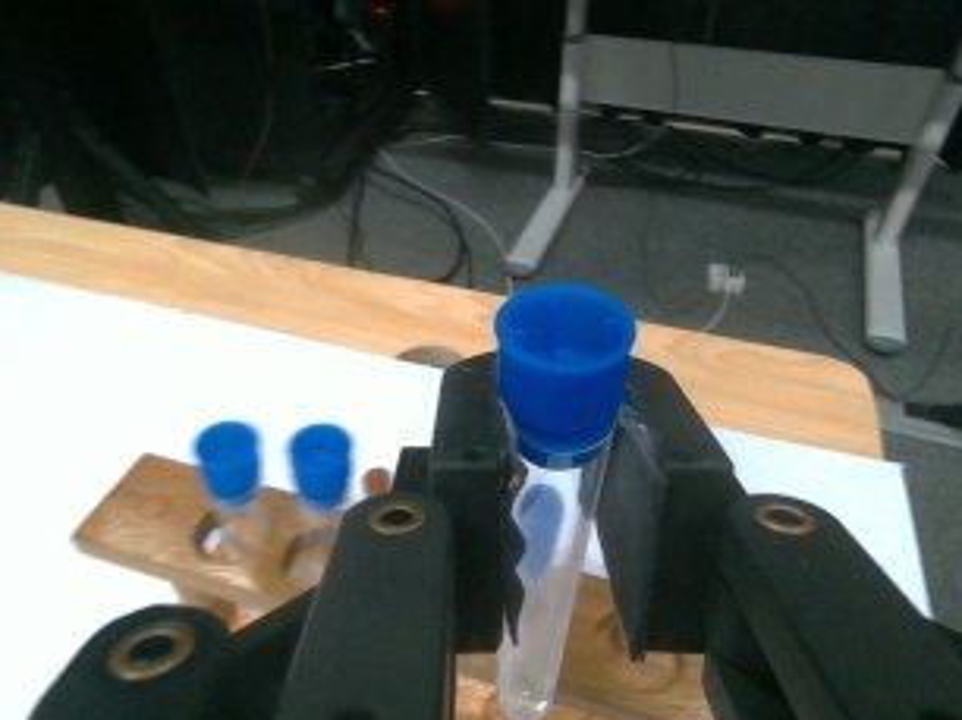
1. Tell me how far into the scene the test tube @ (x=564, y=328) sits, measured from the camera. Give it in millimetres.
I'd estimate 74 millimetres.
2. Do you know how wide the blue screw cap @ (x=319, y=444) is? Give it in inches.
About 0.5 inches.
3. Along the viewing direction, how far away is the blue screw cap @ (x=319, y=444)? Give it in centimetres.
It's about 17.5 centimetres away.
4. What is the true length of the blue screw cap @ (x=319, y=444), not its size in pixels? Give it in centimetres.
I'd guess 2.1 centimetres.
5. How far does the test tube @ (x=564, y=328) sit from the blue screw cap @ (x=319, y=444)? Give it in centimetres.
approx 11.5 centimetres
